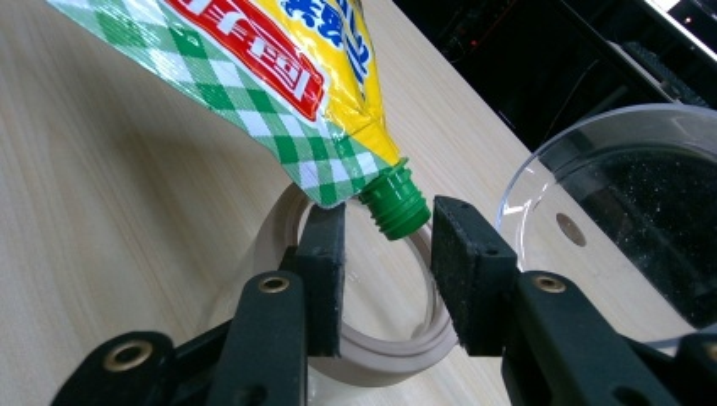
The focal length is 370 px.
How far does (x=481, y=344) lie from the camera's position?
0.079 meters

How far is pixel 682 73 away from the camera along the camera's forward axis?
1425 millimetres

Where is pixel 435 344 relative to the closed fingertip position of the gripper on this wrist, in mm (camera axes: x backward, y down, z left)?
(-7, 40, -16)

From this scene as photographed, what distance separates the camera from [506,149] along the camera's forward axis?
497 millimetres

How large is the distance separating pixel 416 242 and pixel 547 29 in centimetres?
192.9

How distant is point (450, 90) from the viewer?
519 millimetres

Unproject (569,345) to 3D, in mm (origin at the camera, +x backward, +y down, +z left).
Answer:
(-54, 21, -31)

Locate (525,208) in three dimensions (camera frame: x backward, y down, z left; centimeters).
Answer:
(-14.8, 0.3, -6.8)

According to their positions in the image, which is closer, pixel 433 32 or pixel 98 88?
pixel 98 88

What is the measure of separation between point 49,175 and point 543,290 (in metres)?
0.219

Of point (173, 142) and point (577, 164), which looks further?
point (173, 142)

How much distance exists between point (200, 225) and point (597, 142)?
0.193 metres

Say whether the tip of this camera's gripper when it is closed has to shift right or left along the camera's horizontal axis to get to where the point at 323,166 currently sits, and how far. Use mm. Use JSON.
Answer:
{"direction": "left", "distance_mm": 17}

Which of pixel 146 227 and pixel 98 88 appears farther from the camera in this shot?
pixel 98 88

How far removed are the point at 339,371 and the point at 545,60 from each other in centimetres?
196.5

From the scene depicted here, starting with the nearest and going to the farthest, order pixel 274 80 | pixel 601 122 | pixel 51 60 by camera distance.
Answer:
pixel 274 80 → pixel 601 122 → pixel 51 60

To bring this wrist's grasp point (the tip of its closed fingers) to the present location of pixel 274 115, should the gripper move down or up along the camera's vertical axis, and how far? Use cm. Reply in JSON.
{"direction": "up", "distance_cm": 2.7}

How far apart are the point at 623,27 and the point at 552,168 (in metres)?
1.885

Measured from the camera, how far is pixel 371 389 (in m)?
0.200

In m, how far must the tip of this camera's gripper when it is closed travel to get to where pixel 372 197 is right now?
0.011

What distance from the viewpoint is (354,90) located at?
10.7cm

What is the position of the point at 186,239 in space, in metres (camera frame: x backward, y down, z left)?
(-0.197, 0.020, 0.092)

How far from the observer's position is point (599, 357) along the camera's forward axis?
5.2 cm

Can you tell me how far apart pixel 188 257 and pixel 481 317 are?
161 mm

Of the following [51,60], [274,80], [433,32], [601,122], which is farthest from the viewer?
[433,32]

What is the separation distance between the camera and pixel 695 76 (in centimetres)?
139.0

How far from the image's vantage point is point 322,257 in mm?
74
